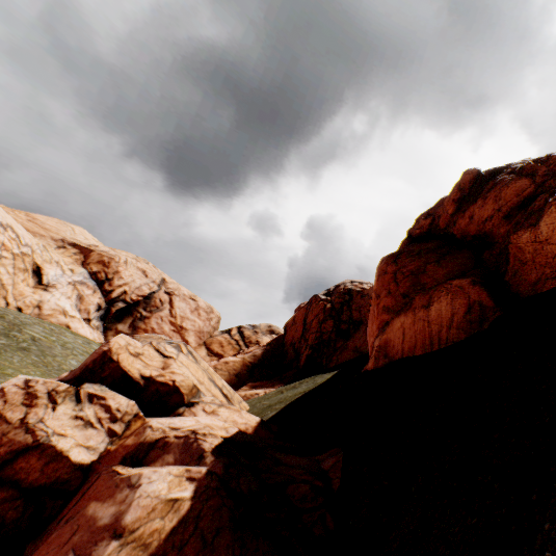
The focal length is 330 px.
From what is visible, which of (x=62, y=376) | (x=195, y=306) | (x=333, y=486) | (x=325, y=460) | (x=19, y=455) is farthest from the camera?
(x=195, y=306)

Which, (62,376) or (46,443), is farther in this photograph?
(62,376)

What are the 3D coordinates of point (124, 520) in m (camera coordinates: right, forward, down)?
(-3.28, 7.39, 5.20)

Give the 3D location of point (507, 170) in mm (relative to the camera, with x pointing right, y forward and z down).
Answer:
(10609, 14705, -4926)

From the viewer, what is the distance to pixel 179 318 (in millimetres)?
63542

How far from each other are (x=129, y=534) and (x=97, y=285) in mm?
52725

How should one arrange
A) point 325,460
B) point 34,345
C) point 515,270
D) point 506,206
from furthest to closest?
point 34,345 → point 506,206 → point 515,270 → point 325,460

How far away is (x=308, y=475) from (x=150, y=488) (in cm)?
434

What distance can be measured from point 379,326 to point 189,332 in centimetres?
5210

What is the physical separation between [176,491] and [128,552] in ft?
4.78

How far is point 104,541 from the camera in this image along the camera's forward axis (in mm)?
7115

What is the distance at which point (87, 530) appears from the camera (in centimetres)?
785

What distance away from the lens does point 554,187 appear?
40.4 ft

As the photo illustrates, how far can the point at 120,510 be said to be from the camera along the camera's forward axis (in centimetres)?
784

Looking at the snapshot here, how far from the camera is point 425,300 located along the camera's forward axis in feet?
47.1

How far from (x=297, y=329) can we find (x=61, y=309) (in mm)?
31353

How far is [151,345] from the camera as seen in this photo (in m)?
19.0

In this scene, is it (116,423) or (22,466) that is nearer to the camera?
(22,466)

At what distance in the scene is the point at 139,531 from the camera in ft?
23.7

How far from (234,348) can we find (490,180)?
54.9m

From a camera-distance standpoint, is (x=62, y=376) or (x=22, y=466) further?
(x=62, y=376)

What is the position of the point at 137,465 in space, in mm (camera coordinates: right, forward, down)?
(-4334, 10677, 5826)

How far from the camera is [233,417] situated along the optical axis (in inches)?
642
